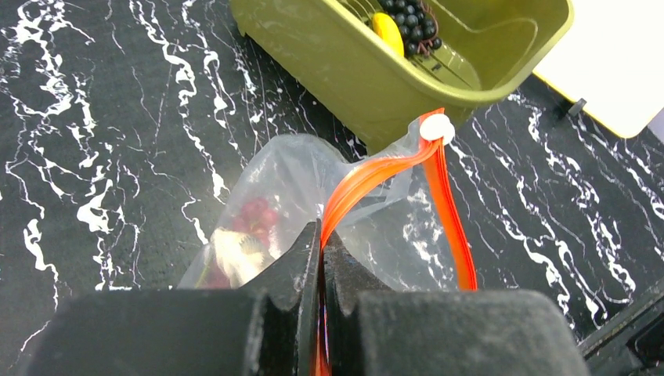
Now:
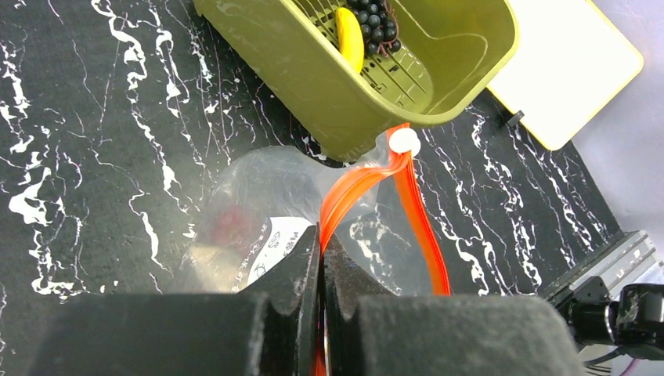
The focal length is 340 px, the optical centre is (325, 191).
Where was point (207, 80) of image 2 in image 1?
[252, 92]
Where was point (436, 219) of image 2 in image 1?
[498, 218]
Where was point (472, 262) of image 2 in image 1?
[546, 263]
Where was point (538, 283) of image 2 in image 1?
[631, 288]
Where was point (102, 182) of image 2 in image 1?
[158, 191]
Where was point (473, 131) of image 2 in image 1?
[529, 125]
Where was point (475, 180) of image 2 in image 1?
[538, 175]
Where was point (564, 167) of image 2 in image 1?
[645, 156]
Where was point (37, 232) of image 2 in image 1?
[101, 239]
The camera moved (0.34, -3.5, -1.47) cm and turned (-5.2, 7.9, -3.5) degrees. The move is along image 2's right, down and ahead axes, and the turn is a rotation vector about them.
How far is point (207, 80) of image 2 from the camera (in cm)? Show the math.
Match in image 1: (252, 92)
Lens distortion: small
With the camera's turn undone = (252, 92) rotated by (5.2, -7.9, 3.5) degrees = (206, 47)
Shift in y = 47 - 80 = -33 px
Pixels from centre = 47 - 191 = -144 px
Depth = (focal length * move down - pixels from centre * move ahead) / shift = (340 * (-3.5) - (-144) * (-1.47)) / (-33) = (-1190 - 211.68) / (-33) = -1401.68 / (-33) = 42.5 cm
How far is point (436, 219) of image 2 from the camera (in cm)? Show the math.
Match in image 1: (498, 218)
Lens distortion: small
With the camera's turn undone = (498, 218) rotated by (5.2, -7.9, 3.5) degrees = (441, 195)
Shift in y = 195 - 219 = -24 px
Pixels from centre = 195 - 191 = 4 px
Depth = (focal length * move down - pixels from centre * move ahead) / shift = (340 * (-3.5) - 4 * (-1.47)) / (-24) = (-1190 - (-5.88)) / (-24) = -1184.12 / (-24) = 49.3 cm
